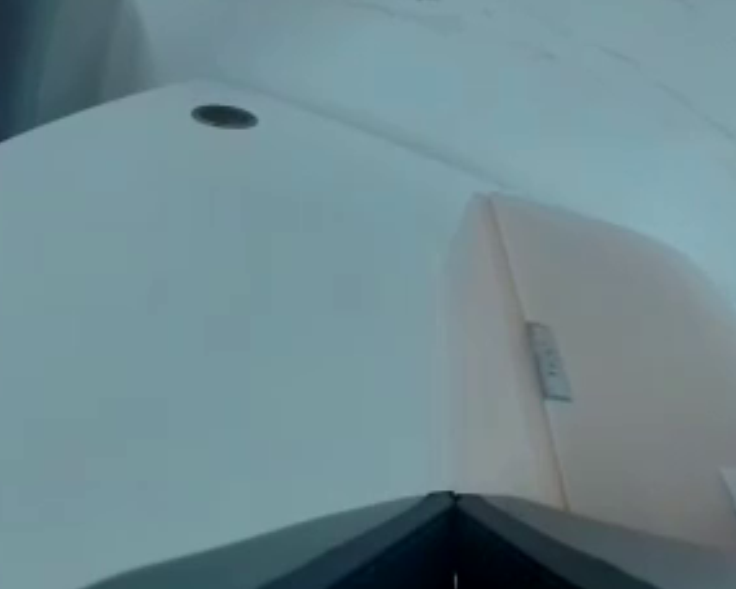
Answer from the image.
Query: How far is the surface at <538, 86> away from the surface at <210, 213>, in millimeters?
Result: 389 millimeters.
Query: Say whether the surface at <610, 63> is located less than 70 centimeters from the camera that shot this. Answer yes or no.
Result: Yes.
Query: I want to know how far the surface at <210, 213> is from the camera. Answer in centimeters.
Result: 27.2 centimeters.
